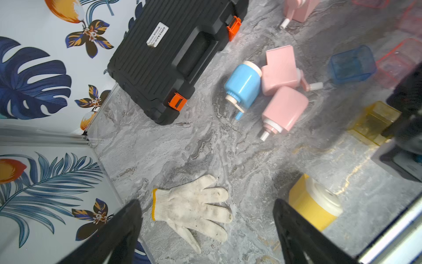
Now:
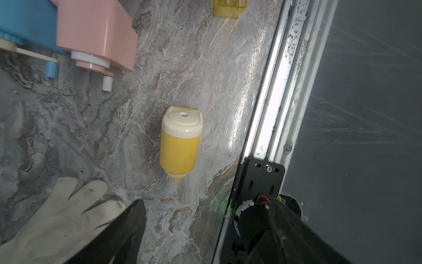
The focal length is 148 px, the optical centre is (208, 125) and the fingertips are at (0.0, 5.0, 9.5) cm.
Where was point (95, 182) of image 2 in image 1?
[223, 189]
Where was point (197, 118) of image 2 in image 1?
[339, 202]
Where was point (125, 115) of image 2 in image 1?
[263, 159]
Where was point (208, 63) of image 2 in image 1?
[351, 156]
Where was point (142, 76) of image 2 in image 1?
[288, 140]
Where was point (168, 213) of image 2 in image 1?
[258, 251]
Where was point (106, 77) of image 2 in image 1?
[266, 132]
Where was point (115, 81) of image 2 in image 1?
[268, 136]
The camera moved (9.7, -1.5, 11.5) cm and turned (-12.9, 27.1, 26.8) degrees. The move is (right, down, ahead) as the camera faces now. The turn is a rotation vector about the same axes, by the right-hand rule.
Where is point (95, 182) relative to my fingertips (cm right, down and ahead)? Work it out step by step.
Same point in image 1: (223, 189)
Lens distortion: small
With the camera's turn undone = (223, 189) rotated by (12.9, -27.1, -26.8) degrees = (174, 157)
Disparity in x = 174 - 95 = 79 px
Pixels from centre = 174 - 208 = -34 px
Depth = (focal length · move right - pixels from centre · move ahead) / disparity = (148 · 9.7 - (-34) · 11.5) / 79 = (1435.6 - (-391)) / 79 = 1826.6 / 79 = 23.1 cm
Right of the camera ≈ -17.7 cm
Down from the camera ≈ 8.4 cm
From the fingertips = (right, down, depth) - fingertips = (-17.7, 8.4, 23.1) - (0.0, 5.0, 9.5) = (-17.7, 3.4, 13.6) cm
Between the fingers? no
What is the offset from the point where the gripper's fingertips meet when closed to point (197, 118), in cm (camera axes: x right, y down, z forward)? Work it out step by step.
Same point in image 1: (339, 202)
Lens distortion: small
With the camera's turn undone = (339, 202) rotated by (12.9, -27.1, -26.8) degrees = (252, 117)
Disparity in x = 252 - 197 = 55 px
Pixels from centre = 252 - 208 = 44 px
Depth = (focal length · move right - pixels from centre · move ahead) / disparity = (148 · 9.7 - 44 · 11.5) / 55 = (1435.6 - 506) / 55 = 929.6 / 55 = 16.9 cm
Right of the camera = (x - centre x) · depth / focal length = (197 - 208) · 16.9 / 148 = -1.3 cm
Down from the camera = (y - centre y) · depth / focal length = (118 - 125) · 16.9 / 148 = -0.8 cm
From the fingertips = (right, down, depth) - fingertips = (-1.3, -0.8, 16.9) - (0.0, 5.0, 9.5) = (-1.3, -5.8, 7.4) cm
Between the fingers? no
